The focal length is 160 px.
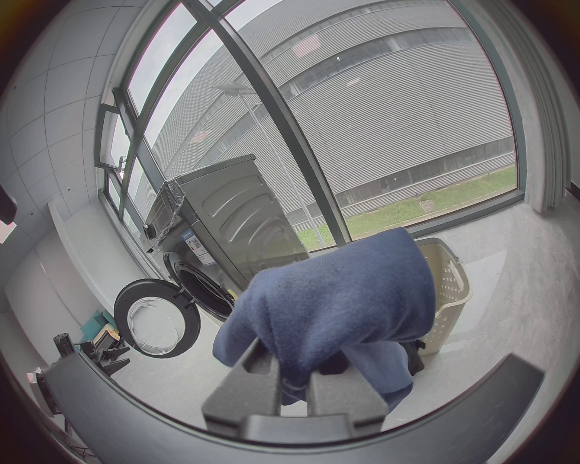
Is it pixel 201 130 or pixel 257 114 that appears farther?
pixel 201 130

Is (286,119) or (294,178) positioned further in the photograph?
(294,178)

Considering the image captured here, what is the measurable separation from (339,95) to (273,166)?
22.40 inches

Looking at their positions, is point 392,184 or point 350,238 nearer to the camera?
point 392,184

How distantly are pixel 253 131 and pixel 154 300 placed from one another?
108.3 cm

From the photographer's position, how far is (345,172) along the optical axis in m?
0.88

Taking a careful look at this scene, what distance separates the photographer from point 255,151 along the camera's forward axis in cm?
94.0

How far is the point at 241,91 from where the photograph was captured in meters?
0.75

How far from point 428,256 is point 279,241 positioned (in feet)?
1.76

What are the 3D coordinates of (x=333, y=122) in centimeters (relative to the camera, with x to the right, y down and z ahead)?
(23.5, -60.5, 74.7)

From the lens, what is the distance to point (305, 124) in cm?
79.6

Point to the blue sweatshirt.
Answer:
[345, 296]

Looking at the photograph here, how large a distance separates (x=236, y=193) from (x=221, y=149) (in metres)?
0.79

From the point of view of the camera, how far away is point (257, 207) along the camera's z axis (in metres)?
0.55

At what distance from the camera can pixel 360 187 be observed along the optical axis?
89.8 centimetres

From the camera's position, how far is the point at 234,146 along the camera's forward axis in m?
0.96

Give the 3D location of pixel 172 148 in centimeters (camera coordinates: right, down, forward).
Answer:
(-111.9, -79.2, 115.6)

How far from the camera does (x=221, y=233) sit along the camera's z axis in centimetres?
39.8
